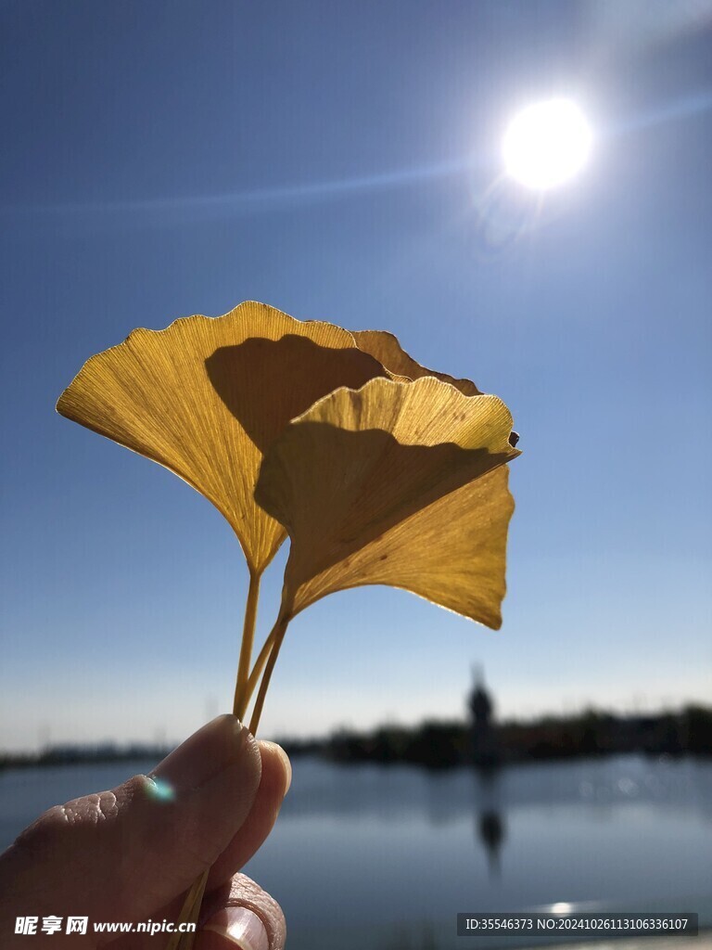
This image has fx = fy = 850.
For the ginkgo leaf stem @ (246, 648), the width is 0.2 centimetres.
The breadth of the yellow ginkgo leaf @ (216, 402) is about 6.4 centimetres.
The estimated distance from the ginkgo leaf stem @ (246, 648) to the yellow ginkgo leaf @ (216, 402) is 4.8 centimetres.
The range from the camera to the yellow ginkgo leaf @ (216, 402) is 16.7 centimetres.
